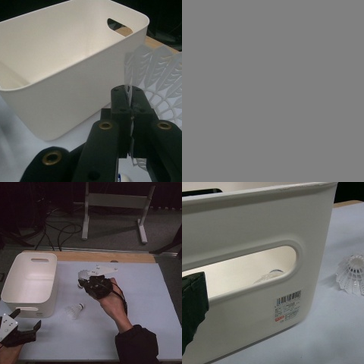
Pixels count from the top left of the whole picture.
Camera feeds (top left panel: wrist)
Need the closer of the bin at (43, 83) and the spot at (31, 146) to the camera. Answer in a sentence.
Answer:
The closer one is the bin at (43, 83).
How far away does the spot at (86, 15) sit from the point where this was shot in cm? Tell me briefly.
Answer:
Approximately 38.2 centimetres.
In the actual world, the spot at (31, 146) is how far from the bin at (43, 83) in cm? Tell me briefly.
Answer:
roughly 15.7 centimetres
